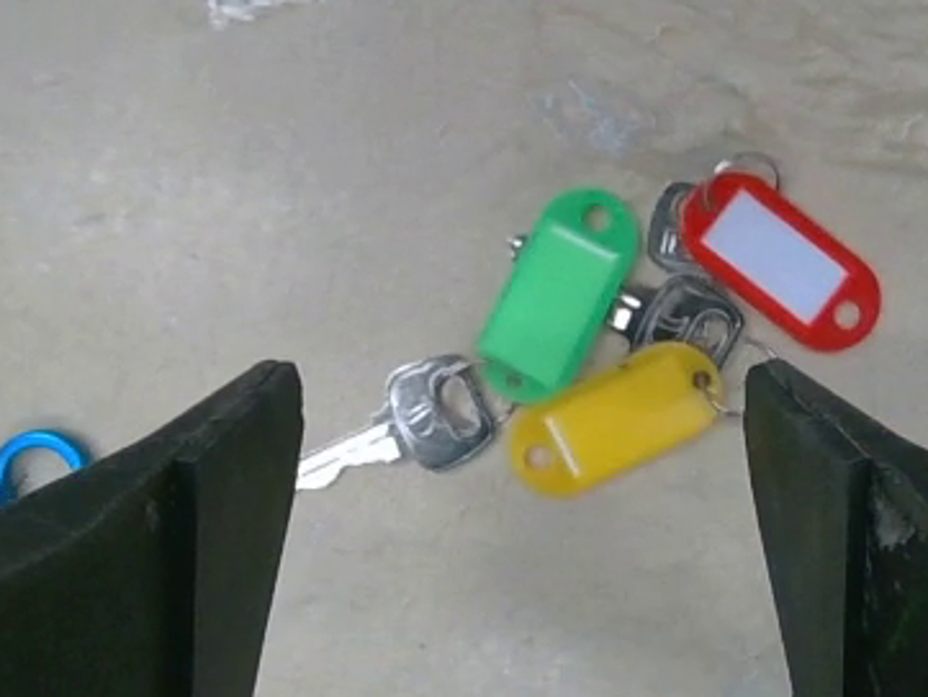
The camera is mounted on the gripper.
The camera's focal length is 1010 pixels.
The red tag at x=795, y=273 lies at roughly 0.216 meters from the camera.
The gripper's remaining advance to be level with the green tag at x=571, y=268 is 0.056 meters.
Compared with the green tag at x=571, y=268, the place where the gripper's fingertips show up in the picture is lower.
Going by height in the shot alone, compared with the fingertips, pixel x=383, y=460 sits lower.
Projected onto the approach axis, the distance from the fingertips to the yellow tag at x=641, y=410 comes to 0.032 meters.
